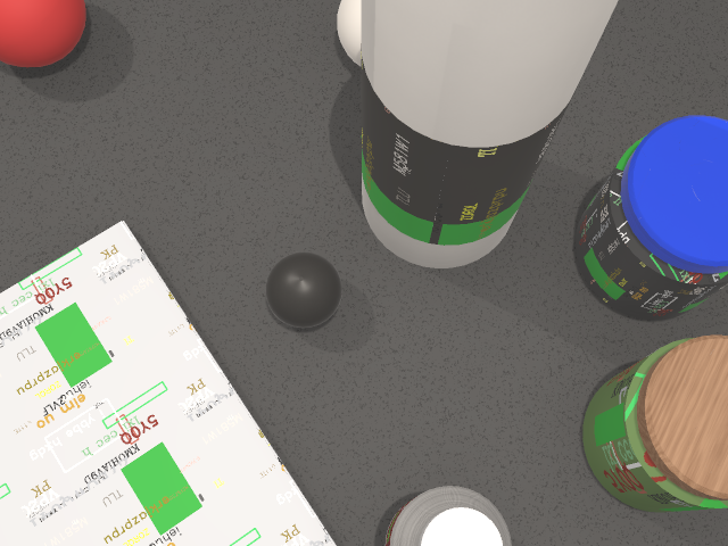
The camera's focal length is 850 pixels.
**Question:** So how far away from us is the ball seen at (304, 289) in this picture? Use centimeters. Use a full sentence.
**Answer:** In camera coordinates, the ball seen at (304, 289) has a depth of 42.6 centimeters.

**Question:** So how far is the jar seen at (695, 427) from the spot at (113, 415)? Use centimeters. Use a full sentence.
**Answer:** Measured point to point, the jar seen at (695, 427) and the spot at (113, 415) are 27.7 centimeters apart.

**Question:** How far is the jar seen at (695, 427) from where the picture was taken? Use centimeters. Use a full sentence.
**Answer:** The jar seen at (695, 427) appears at a camera distance of 34.4 centimeters.

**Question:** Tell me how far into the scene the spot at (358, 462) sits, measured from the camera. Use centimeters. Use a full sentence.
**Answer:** The camera is separated from the spot at (358, 462) by 44.0 centimeters.

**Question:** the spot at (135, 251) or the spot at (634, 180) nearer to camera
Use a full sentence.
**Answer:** Between the spot at (135, 251) and the spot at (634, 180), the one that comes first in depth is the spot at (634, 180).

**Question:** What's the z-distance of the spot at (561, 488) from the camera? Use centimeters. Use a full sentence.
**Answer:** In camera coordinates, the spot at (561, 488) has a depth of 43.5 centimeters.

